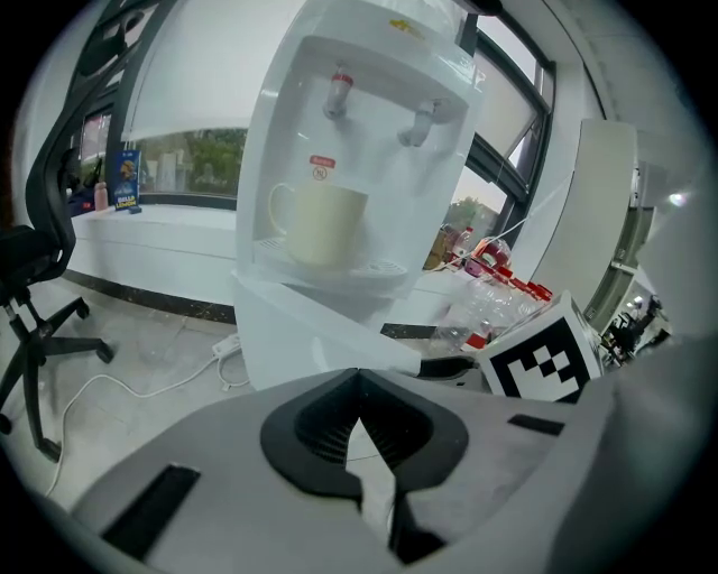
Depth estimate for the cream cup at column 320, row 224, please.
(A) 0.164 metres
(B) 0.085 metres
(A) 0.164 metres
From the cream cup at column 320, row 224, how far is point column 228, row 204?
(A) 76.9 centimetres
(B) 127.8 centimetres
(A) 76.9 centimetres
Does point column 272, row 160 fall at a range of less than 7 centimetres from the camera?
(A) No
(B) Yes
(A) No
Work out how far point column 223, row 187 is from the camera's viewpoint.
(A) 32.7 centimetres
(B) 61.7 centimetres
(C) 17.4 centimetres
(B) 61.7 centimetres
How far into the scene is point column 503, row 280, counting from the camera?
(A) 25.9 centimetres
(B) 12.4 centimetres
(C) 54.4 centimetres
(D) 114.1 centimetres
(C) 54.4 centimetres
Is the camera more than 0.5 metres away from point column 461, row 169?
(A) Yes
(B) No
(B) No
